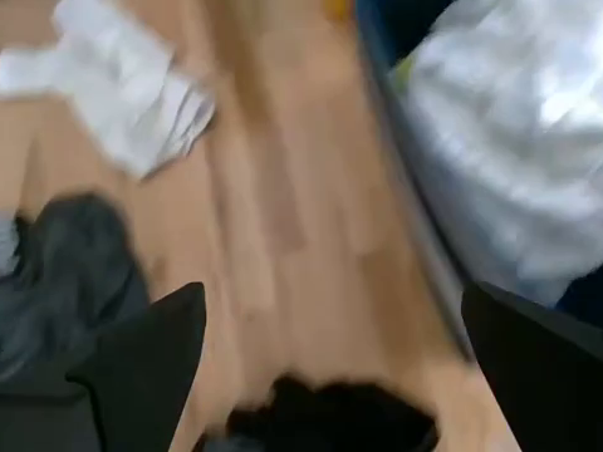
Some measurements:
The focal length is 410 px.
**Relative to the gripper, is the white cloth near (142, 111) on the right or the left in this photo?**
Left.

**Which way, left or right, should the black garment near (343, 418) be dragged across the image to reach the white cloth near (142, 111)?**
Left.

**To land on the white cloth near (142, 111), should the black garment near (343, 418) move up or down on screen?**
Up.

